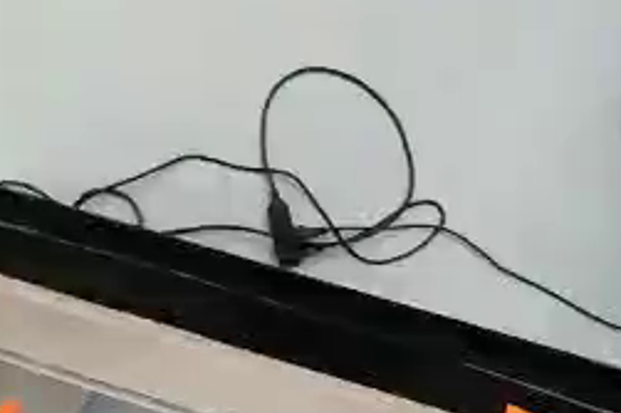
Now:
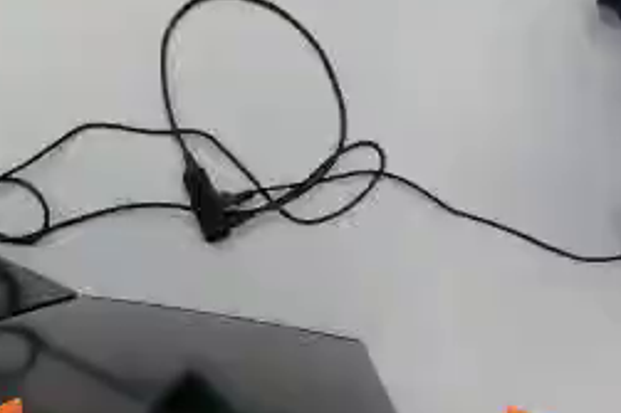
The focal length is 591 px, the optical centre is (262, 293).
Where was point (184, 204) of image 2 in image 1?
[264, 230]
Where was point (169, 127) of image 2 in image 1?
[261, 166]
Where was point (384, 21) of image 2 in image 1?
[454, 107]
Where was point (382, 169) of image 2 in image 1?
[442, 225]
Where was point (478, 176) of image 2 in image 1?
[525, 243]
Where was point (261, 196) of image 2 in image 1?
[332, 234]
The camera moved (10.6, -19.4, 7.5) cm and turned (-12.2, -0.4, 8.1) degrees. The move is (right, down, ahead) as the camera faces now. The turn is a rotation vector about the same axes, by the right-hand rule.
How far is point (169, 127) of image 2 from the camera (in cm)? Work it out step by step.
In image 1: (261, 166)
Lens distortion: small
With the camera's turn undone = (261, 166) rotated by (12.2, 0.4, -8.1) degrees = (237, 28)
Parallax in y = 28 - 127 = -99 px
Pixels from centre = 28 - 293 = -265 px
Depth = (focal length · move down - pixels from centre · move ahead) / parallax = (591 · (-19.4) - (-265) · 7.5) / (-99) = (-11465.4 - (-1987.5)) / (-99) = -9477.9 / (-99) = 95.7 cm
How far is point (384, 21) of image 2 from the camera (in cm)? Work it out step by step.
In image 1: (454, 107)
Lens distortion: small
With the camera's turn undone = (454, 107) rotated by (12.2, 0.4, -8.1) degrees = (438, -74)
Parallax in y = -74 - 21 = -95 px
Pixels from centre = -74 - 293 = -367 px
Depth = (focal length · move down - pixels from centre · move ahead) / parallax = (591 · (-19.4) - (-367) · 7.5) / (-95) = (-11465.4 - (-2752.5)) / (-95) = -8712.9 / (-95) = 91.7 cm
